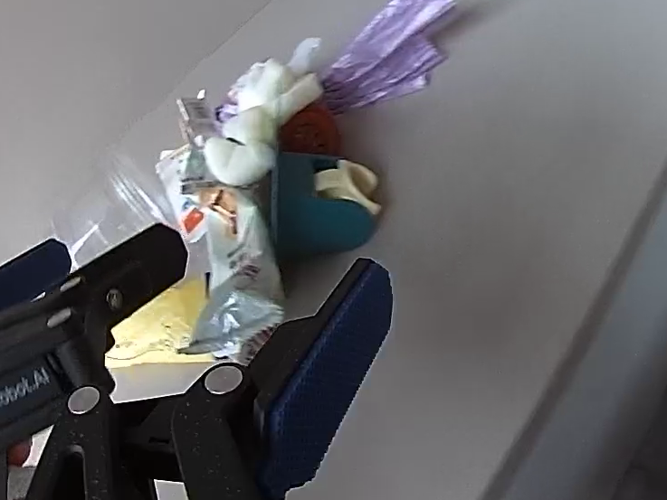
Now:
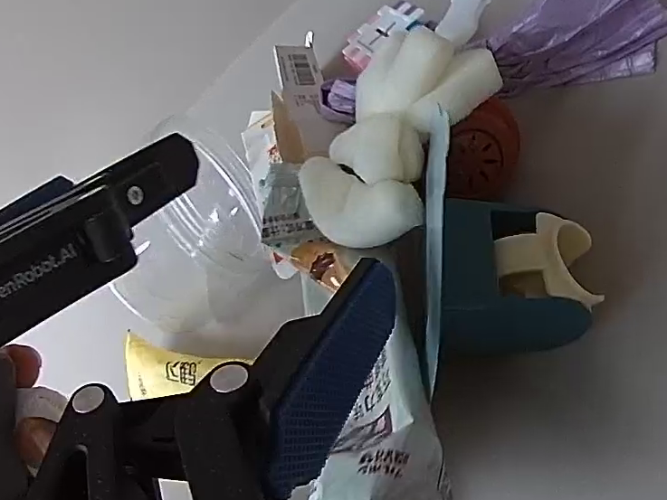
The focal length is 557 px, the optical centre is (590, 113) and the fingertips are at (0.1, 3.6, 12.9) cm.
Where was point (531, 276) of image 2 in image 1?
[334, 189]
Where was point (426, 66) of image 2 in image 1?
[276, 81]
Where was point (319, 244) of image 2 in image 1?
[214, 186]
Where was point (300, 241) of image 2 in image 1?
[204, 189]
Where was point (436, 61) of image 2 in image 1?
[282, 79]
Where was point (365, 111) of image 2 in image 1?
[241, 109]
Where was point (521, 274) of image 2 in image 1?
[328, 188]
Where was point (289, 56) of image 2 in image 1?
[190, 103]
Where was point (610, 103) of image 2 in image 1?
[399, 107]
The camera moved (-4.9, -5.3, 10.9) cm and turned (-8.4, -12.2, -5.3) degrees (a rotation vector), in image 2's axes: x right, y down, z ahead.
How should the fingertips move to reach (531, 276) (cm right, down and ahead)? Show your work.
In image 1: (334, 189)
Lens distortion: large, but it has little effect on this depth
With the camera's turn undone = (334, 189) rotated by (8.4, 12.2, 5.3) degrees = (466, 87)
Disparity in y = 87 - 276 = -189 px
Pixels from centre = 87 - 113 = -26 px
Depth = (focal length * move down - pixels from centre * move ahead) / disparity = (557 * (-5.3) - (-26) * 10.9) / (-189) = (-2952.1 - (-283.4)) / (-189) = -2668.7 / (-189) = 14.1 cm
Right of the camera ≈ -1.5 cm
Down from the camera ≈ 4.3 cm
From the fingertips = (right, down, depth) - fingertips = (-1.5, 4.3, 14.1) - (0.1, 3.6, 12.9) = (-1.6, 0.7, 1.2) cm
Is that point where the fingertips would close? maybe
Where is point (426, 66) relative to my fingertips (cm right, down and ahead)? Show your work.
In image 1: (276, 81)
Lens distortion: too large to triangulate
Depth by eye ≈ 16.0 cm
Right of the camera ≈ -4.9 cm
Down from the camera ≈ -1.4 cm
From the fingertips = (right, down, depth) - fingertips = (-4.9, -1.4, 16.0) - (0.1, 3.6, 12.9) = (-5.0, -5.0, 3.1) cm
Is that point where the fingertips would close? no
